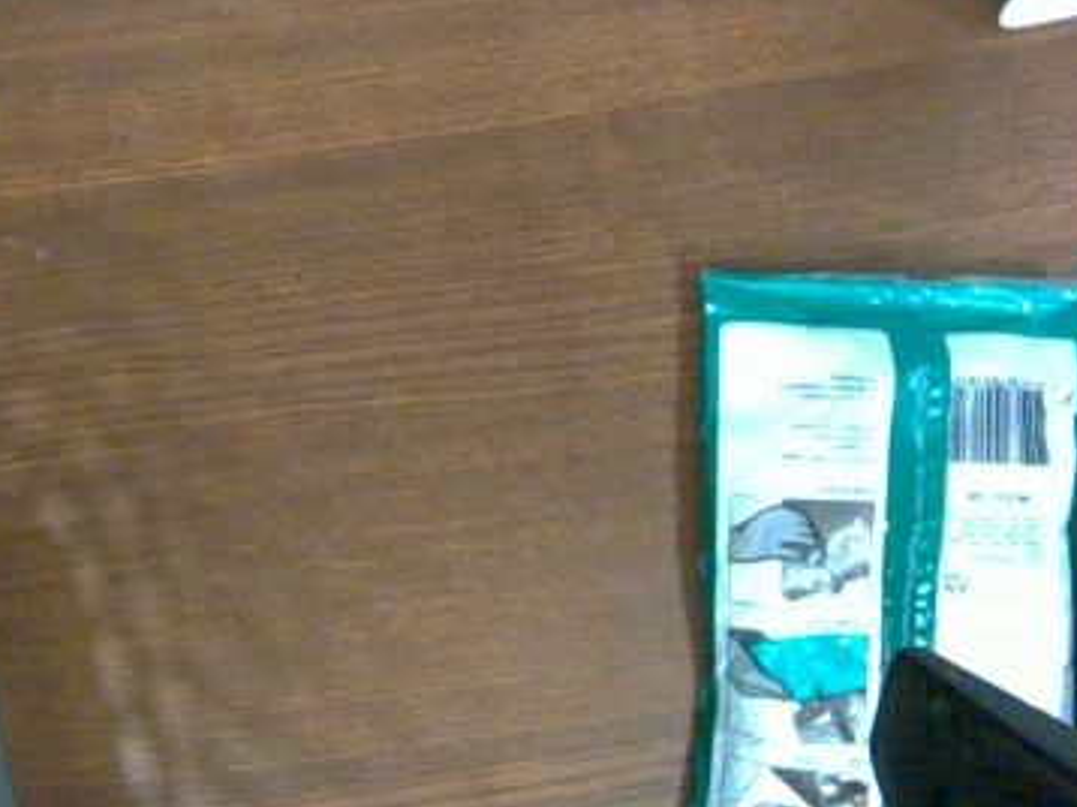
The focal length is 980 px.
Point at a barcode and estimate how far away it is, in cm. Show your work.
Location: (994, 405)
Opposite edges: (950, 418), (1043, 423)
Apparent span = sqrt((1043 - 950)^2 + (423 - 418)^2) = 93 px
Physical span: about 3.4 cm
Distance from the camera = focal length * physical span / apparent span = 980 * 3.4 / 93 = 35.8 cm
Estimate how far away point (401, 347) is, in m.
0.38
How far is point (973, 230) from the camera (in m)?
0.36
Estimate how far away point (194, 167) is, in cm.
38.6
